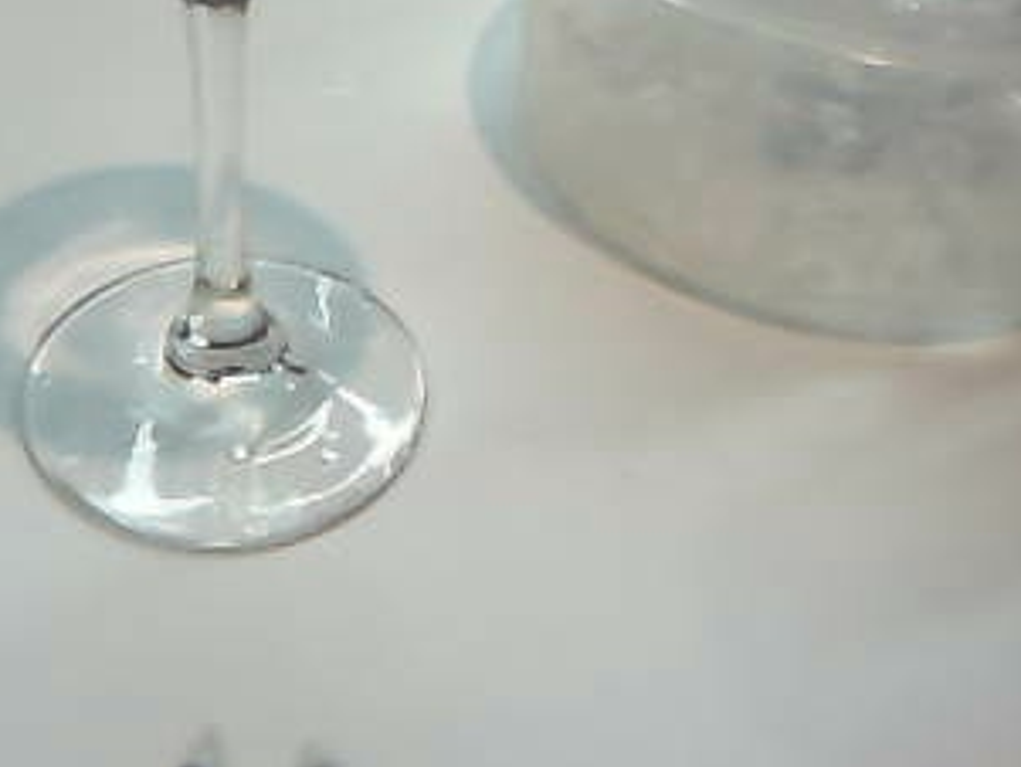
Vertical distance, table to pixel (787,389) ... 0 mm
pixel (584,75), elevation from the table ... 34 mm
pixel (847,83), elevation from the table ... 57 mm
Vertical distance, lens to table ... 204 mm
